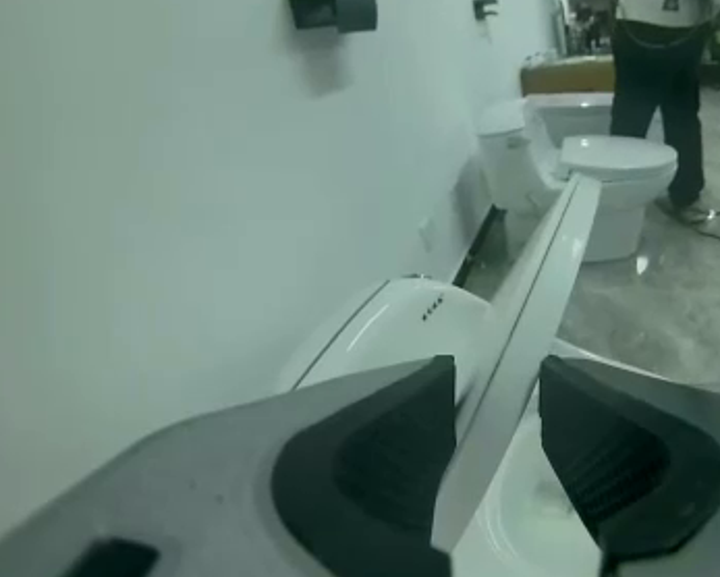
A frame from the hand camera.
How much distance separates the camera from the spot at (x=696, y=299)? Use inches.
26.6 in
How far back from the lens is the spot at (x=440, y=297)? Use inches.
18.3 in
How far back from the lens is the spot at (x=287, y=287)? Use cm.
64.2 cm
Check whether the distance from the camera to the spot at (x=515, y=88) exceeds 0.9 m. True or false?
true
